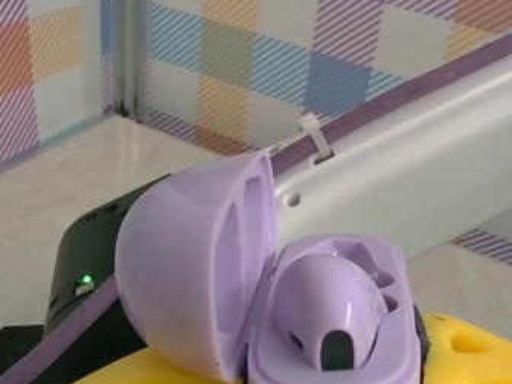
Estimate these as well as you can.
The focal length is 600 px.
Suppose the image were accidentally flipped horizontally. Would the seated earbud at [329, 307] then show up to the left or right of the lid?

left

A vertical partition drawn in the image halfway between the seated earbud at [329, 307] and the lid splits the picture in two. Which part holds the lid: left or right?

left

